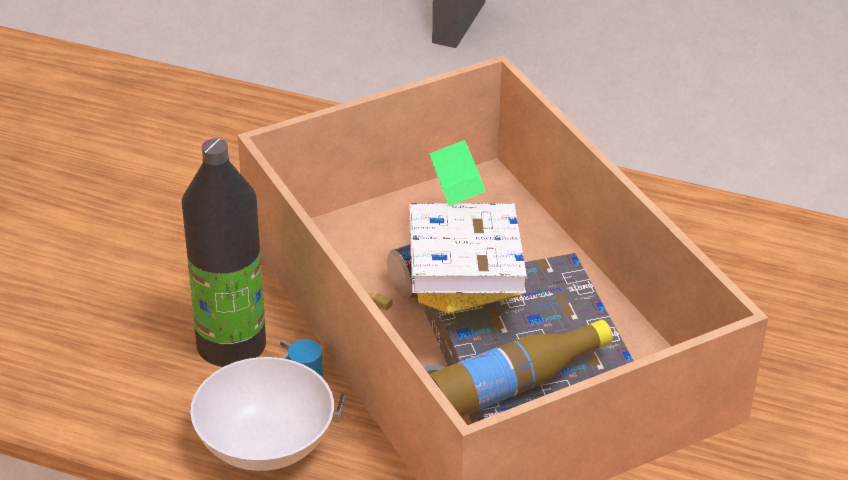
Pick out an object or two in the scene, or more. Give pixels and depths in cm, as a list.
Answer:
- bowl [262,412]: 207.8 cm
- bottle [224,260]: 203.2 cm

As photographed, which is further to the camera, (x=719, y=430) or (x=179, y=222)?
(x=179, y=222)

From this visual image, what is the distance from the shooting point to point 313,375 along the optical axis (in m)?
2.057

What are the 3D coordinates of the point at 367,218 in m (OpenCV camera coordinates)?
(-0.077, -0.029, 2.365)

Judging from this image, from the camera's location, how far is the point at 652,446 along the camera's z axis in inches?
79.31

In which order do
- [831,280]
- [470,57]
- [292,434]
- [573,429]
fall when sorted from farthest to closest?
[470,57], [831,280], [292,434], [573,429]

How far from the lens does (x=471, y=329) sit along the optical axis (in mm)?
2118

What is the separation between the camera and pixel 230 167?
78.47 inches

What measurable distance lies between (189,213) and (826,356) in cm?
81.6

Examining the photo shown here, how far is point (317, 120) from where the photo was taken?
2.266 metres

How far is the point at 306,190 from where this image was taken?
7.644 ft

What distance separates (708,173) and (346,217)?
1.772 metres

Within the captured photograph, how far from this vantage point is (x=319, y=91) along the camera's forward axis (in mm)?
4194

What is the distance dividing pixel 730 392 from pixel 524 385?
24.5 centimetres

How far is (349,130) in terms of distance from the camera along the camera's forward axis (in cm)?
230.4

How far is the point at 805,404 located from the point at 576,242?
1.295ft

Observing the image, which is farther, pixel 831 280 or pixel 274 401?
pixel 831 280

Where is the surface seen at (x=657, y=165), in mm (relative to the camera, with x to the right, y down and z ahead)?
(539, -172, 3983)
